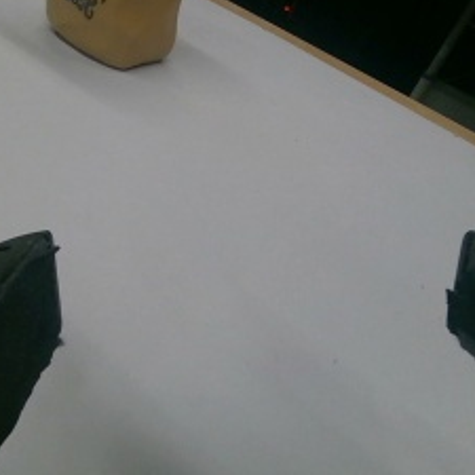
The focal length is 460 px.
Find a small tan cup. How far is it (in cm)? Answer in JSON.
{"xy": [117, 9], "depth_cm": 26.4}
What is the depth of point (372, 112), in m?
0.360
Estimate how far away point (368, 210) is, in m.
0.251
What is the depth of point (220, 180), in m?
0.231
